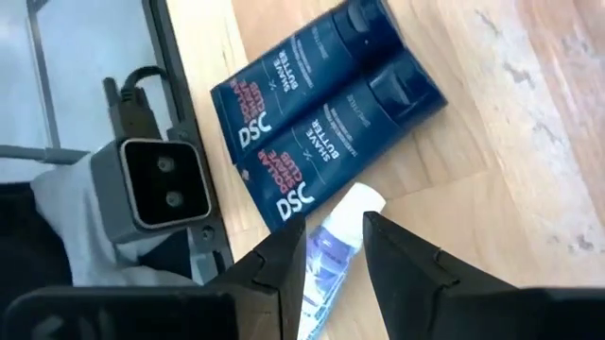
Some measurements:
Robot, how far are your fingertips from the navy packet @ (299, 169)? Looks like 3.7 cm.
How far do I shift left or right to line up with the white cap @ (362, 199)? It comes to 1.4 cm right.
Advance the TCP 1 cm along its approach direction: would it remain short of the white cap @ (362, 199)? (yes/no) yes
